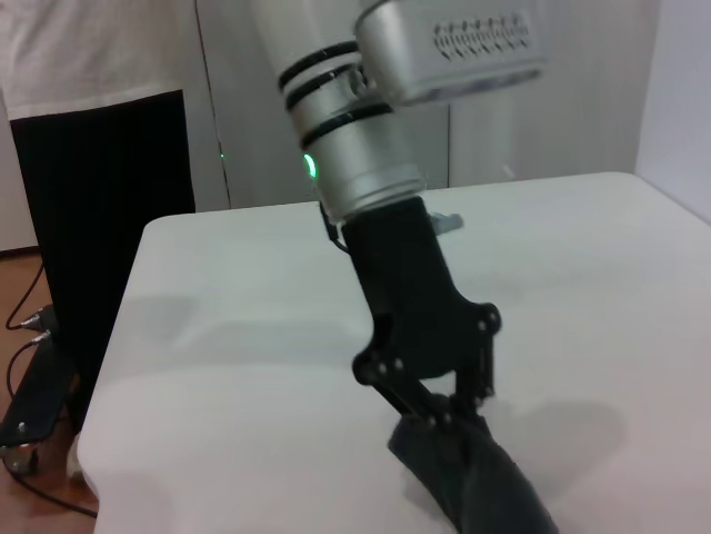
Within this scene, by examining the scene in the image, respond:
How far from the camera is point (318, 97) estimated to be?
0.324m

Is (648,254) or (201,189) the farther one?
(201,189)

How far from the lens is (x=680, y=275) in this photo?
616mm

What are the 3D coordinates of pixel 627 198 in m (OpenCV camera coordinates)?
(0.296, -0.079, 0.760)

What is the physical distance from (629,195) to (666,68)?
0.140 m

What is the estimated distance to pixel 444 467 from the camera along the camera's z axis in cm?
34.4

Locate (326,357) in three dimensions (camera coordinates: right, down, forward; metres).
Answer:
(-0.029, 0.070, 0.528)

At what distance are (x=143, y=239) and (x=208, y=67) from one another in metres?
1.286

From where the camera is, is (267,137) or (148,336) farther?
(267,137)

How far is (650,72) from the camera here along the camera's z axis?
0.766 meters

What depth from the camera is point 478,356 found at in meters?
0.345

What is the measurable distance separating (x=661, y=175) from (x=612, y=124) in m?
0.441

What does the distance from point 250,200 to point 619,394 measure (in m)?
1.721

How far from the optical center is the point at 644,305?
22.63 inches

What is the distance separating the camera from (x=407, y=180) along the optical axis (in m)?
0.330

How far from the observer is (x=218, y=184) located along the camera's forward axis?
2059 mm

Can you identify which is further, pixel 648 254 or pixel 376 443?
pixel 648 254
